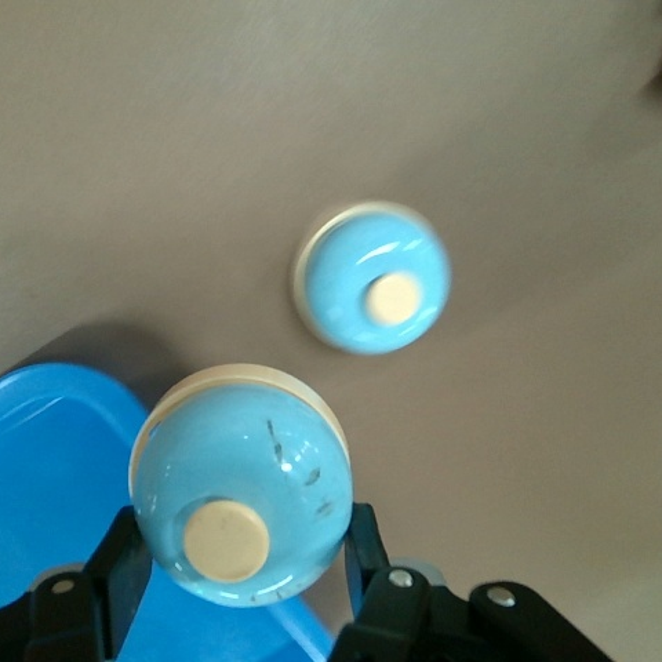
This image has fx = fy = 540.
Measure the width of the cream button near (226, 541) from the image. Use cm. Format: JSON
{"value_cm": 1.9}
So how far away from us is the cream button near (226, 541) in this picture? Use cm. Format: JSON
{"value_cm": 11.9}
